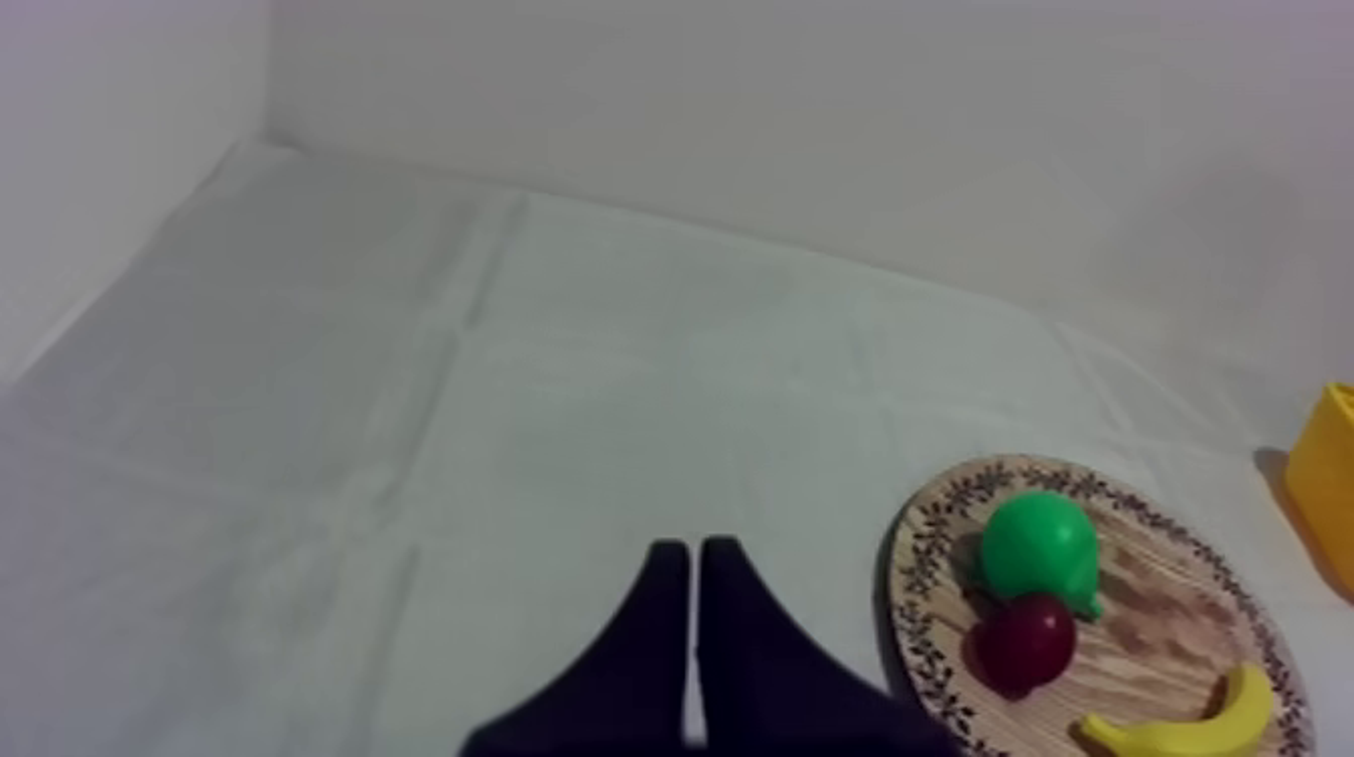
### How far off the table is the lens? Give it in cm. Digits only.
28.4

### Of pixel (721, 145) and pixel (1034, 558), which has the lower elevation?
pixel (1034, 558)

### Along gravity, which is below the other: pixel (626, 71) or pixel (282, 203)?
pixel (282, 203)

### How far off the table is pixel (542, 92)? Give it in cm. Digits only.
8.8

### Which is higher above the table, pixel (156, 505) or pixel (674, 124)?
pixel (674, 124)

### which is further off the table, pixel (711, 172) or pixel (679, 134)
pixel (679, 134)

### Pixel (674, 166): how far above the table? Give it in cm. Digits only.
4.7

